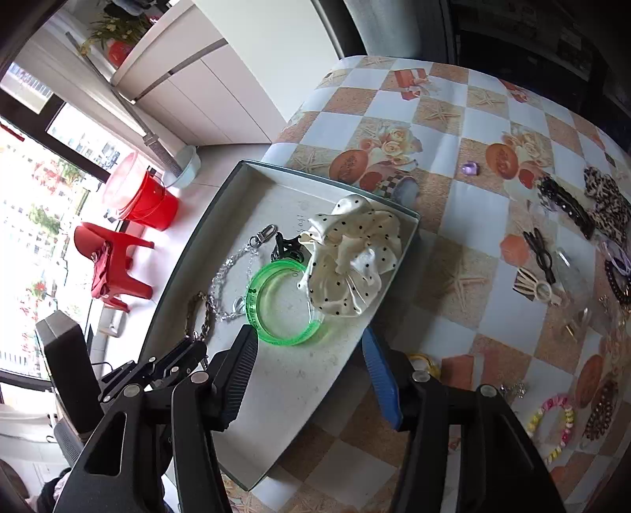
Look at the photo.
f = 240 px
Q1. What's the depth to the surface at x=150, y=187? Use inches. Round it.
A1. 44

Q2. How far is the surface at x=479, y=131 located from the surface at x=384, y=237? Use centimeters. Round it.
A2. 19

